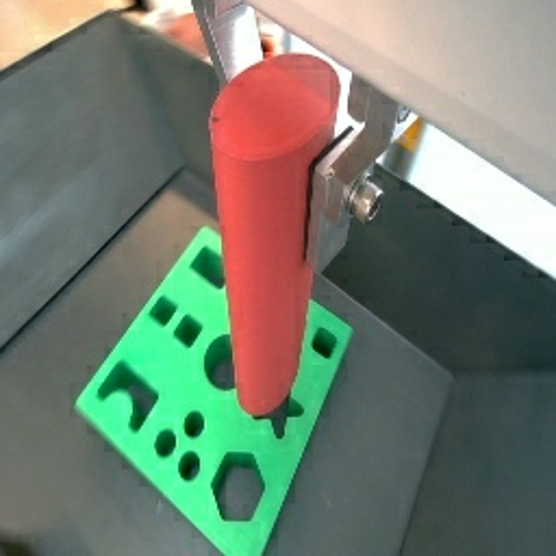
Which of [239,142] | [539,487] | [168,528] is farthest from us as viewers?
[168,528]

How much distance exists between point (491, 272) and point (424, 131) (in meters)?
0.148

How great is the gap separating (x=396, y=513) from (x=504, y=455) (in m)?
0.122

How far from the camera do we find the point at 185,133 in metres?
0.553

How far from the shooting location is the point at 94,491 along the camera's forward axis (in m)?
0.374

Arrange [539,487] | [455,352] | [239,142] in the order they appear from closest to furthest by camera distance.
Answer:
[239,142] < [539,487] < [455,352]

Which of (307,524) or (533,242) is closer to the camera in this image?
(307,524)

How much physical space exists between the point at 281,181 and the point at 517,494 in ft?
1.181

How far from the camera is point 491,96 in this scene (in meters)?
0.066

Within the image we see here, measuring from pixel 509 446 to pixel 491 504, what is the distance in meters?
0.052

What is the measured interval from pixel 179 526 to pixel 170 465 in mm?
62

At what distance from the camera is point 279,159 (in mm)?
107

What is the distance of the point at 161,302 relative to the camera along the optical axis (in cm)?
43.1

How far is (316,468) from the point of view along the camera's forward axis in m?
0.394

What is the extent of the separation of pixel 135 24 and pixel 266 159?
522 millimetres

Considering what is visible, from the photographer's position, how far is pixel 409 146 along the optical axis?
0.423m

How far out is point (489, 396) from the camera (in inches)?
15.76

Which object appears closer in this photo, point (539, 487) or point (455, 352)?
point (539, 487)

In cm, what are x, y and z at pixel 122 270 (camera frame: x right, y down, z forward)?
(-22.0, -0.8, 50.0)

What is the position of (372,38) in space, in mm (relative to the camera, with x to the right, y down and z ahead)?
(23, -41, 76)

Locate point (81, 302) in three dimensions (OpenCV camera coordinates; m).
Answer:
(-0.268, 0.026, 0.474)

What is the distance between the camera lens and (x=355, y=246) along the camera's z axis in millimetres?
465

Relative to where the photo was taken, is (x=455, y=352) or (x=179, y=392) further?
(x=455, y=352)
